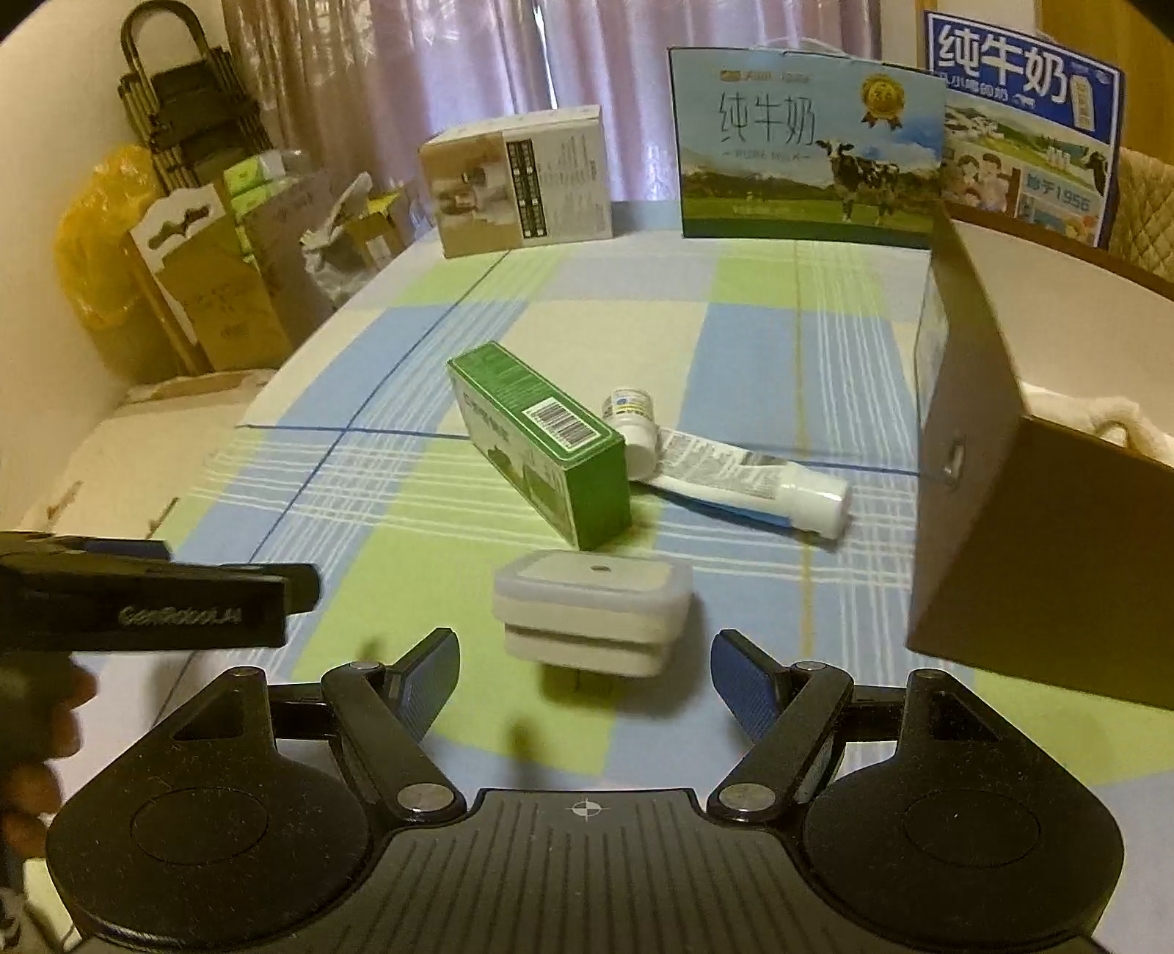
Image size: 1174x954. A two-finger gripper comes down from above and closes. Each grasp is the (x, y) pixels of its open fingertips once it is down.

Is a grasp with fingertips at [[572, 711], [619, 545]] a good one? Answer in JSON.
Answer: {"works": true}

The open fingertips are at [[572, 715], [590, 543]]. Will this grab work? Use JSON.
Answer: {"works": true}

